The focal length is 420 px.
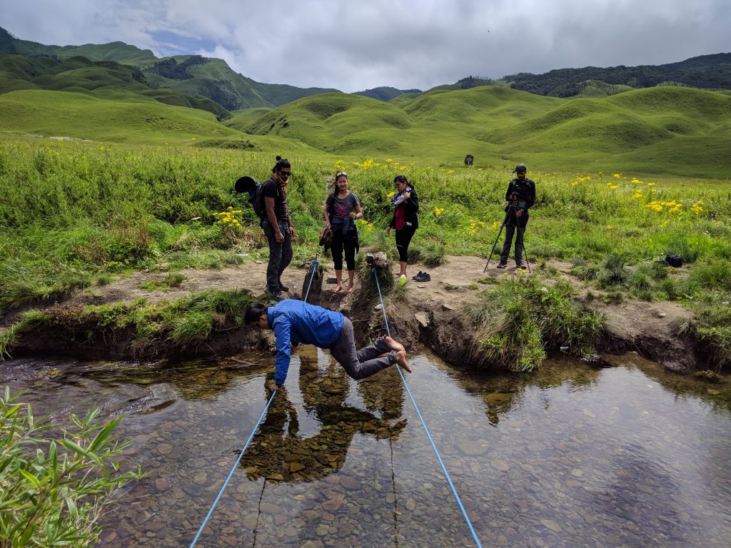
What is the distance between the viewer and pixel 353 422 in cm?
634

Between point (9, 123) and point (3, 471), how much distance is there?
6950cm

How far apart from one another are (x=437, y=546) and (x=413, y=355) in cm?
461

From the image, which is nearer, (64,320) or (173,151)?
(64,320)

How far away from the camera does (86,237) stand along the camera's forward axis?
11.6 m

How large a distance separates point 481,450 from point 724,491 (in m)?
2.84

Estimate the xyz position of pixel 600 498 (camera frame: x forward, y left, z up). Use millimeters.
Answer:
(4926, -2768, -2650)

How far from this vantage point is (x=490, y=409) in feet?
22.2

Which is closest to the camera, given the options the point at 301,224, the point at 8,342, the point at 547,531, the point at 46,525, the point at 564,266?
the point at 46,525

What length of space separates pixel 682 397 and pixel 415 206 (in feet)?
21.5

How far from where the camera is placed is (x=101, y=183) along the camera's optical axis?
603 inches

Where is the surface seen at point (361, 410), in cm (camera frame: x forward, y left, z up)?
(666, 6, -218)

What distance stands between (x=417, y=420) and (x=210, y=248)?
9.06 meters

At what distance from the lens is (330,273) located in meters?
11.4

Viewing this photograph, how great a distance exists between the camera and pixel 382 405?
683 centimetres

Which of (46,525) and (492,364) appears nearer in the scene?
(46,525)

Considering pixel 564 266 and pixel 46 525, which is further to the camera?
pixel 564 266

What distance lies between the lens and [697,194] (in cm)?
2120

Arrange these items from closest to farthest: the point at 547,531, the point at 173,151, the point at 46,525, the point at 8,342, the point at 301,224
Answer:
the point at 46,525 < the point at 547,531 < the point at 8,342 < the point at 301,224 < the point at 173,151

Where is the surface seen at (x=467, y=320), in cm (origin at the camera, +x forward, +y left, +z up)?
(882, -215, -97)

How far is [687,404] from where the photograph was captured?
23.0 feet

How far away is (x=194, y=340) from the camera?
8336 millimetres

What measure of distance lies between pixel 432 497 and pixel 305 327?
2855 mm
